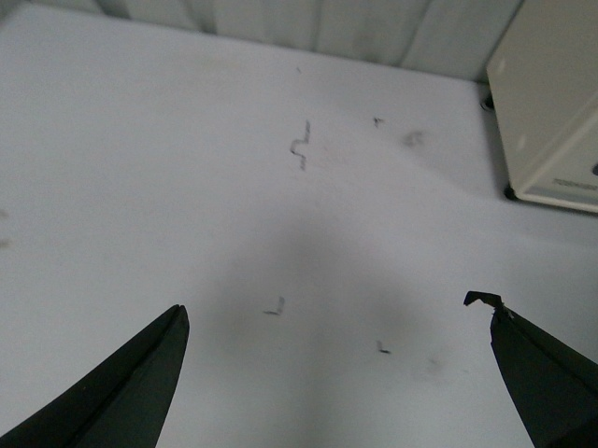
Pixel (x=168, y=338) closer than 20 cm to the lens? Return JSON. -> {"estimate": true}
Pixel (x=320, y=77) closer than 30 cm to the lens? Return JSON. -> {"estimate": false}
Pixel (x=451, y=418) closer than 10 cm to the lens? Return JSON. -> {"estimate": false}
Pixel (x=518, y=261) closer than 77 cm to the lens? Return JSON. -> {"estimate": true}
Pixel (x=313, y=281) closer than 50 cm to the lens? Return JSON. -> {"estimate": true}
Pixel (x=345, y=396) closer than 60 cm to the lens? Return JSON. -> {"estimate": true}
